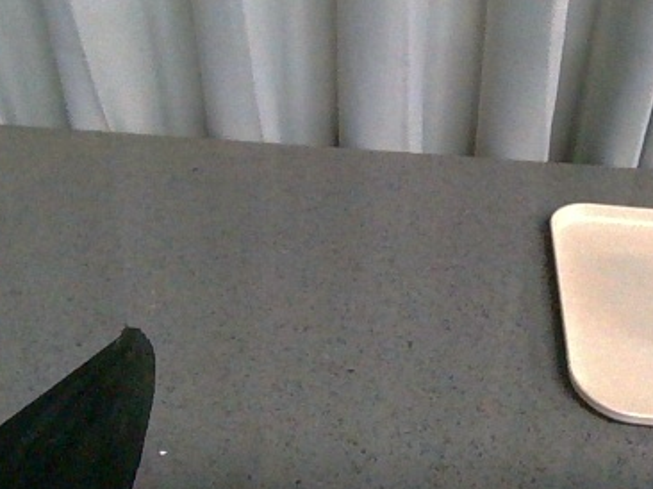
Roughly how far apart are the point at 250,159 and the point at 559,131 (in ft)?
0.976

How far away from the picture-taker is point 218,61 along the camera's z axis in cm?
65.1

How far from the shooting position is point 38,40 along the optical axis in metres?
0.678

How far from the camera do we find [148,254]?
0.544 meters

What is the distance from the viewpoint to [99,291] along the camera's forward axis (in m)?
0.507

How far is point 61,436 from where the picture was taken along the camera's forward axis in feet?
0.261

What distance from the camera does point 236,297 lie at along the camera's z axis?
0.499 m

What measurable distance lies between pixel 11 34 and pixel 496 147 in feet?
1.556

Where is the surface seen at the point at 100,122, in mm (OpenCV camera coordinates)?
(-219, -120, 703)

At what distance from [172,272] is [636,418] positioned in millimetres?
323

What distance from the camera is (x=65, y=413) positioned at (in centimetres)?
8.3

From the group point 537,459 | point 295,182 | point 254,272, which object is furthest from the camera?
point 295,182

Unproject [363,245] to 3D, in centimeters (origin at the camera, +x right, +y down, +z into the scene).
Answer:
(2.9, 0.0, 55.0)

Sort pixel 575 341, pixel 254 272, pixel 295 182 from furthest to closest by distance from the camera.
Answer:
pixel 295 182 → pixel 254 272 → pixel 575 341

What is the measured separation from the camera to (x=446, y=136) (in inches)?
27.19

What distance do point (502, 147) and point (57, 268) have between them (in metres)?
0.399

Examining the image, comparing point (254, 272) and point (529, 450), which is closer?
point (529, 450)

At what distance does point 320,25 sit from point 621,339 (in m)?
0.380

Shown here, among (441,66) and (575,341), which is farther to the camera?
(441,66)

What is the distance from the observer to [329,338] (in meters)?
0.461

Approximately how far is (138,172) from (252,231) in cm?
15.3

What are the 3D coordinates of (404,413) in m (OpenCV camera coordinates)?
(0.044, 0.095, 0.406)
